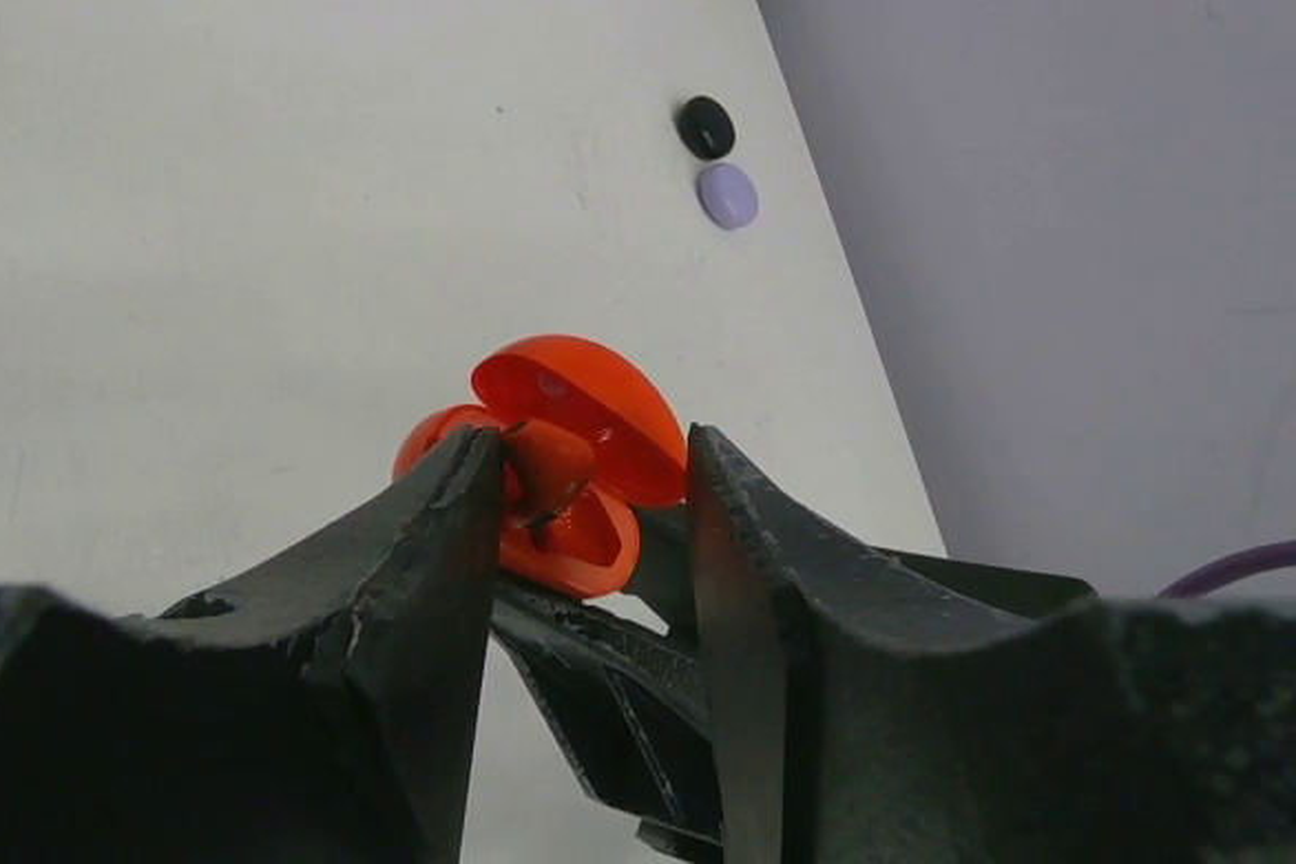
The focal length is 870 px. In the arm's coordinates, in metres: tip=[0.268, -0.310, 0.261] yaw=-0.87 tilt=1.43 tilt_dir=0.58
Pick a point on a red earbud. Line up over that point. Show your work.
Red earbud: pixel (545, 462)
Spot straight below the gripper: (572, 454)
Error right in the picture ≈ -0.004 m
Error up in the picture ≈ -0.002 m
Picture right, in the arm's axes = (cos(yaw), sin(yaw)) = (cos(-0.87), sin(-0.87)) = (0.645, -0.764)
Picture up, in the arm's axes = (-sin(yaw), cos(yaw)) = (0.764, 0.645)
Move = error right × picture right + error up × picture up = -0.004 × (0.645, -0.764) + (-0.002) × (0.764, 0.645) = (-0.004, 0.002) m
New position = tip + move = (0.268, -0.310) + (-0.004, 0.002) = (0.264, -0.308) m
Distance to move = √((-0.004)² + 0.002²) = 0.004 m
Lined up before the move (within 0.02 m)? 0.004 < 0.02, so yes
